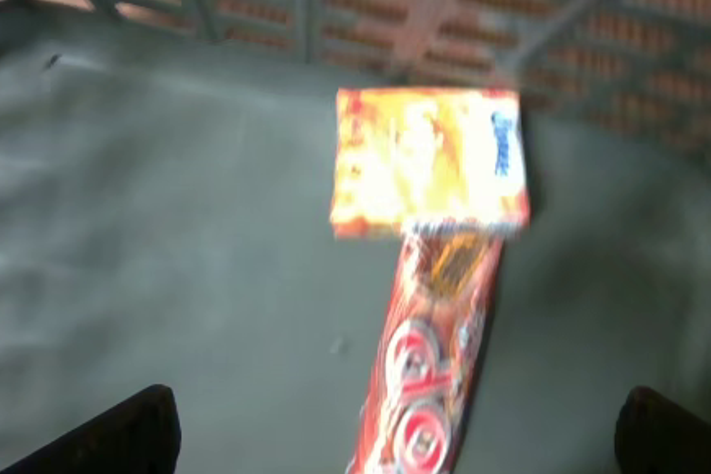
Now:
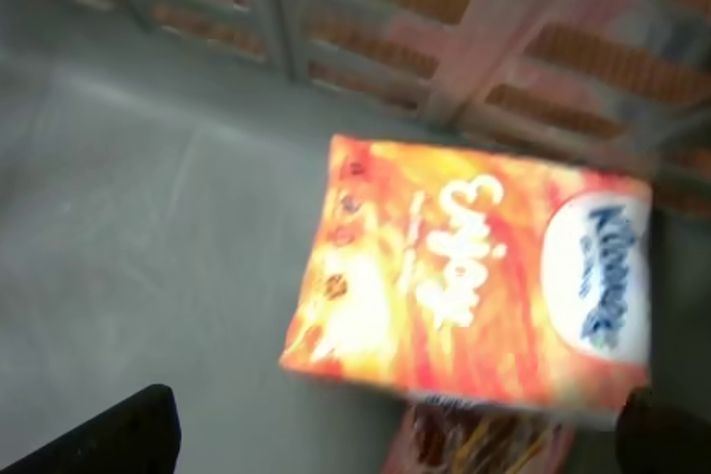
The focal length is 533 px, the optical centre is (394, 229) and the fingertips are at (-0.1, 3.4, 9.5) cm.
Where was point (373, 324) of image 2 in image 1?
[379, 187]
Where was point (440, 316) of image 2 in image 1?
[414, 179]
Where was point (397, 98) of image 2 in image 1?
[372, 65]
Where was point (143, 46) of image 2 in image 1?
[211, 54]
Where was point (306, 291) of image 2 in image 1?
[338, 177]
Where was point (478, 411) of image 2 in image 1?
[441, 235]
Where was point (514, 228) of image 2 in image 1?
[445, 129]
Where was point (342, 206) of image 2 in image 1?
[351, 128]
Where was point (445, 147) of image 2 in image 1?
[402, 88]
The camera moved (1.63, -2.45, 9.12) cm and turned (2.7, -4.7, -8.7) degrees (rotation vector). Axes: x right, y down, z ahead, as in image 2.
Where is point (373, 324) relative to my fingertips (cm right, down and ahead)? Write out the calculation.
In image 1: (379, 187)
Lens distortion: small
With the camera's turn undone = (379, 187) rotated by (-2.7, 4.7, 8.7) degrees = (427, 214)
Disparity in y = 214 - 324 = -110 px
Pixels from centre = 214 - 229 = -15 px
Depth = (focal length * move down - pixels from centre * move ahead) / disparity = (533 * (-2.45) - (-15) * 9.12) / (-110) = (-1305.85 - (-136.8)) / (-110) = -1169.05 / (-110) = 10.6 cm
Right of the camera = (x - centre x) * depth / focal length = (373 - 394) * 10.6 / 533 = -0.4 cm
Down from the camera = (y - centre y) * depth / focal length = (324 - 229) * 10.6 / 533 = 1.9 cm
From the fingertips = (right, down, depth) - fingertips = (-0.4, 1.9, 10.6) - (-0.1, 3.4, 9.5) = (-0.3, -1.5, 1.1) cm
Between the fingers? no
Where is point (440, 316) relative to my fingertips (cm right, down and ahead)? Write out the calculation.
In image 1: (414, 179)
Lens distortion: small
With the camera's turn undone = (414, 179) rotated by (-2.7, 4.7, 8.7) degrees = (463, 211)
Disparity in y = 211 - 316 = -105 px
Pixels from centre = 211 - 229 = -18 px
Depth = (focal length * move down - pixels from centre * move ahead) / disparity = (533 * (-2.45) - (-18) * 9.12) / (-105) = (-1305.85 - (-164.16)) / (-105) = -1141.69 / (-105) = 10.9 cm
Right of the camera = (x - centre x) * depth / focal length = (440 - 394) * 10.9 / 533 = 0.9 cm
Down from the camera = (y - centre y) * depth / focal length = (316 - 229) * 10.9 / 533 = 1.8 cm
From the fingertips = (right, down, depth) - fingertips = (0.9, 1.8, 10.9) - (-0.1, 3.4, 9.5) = (1.0, -1.6, 1.4) cm
Between the fingers? no
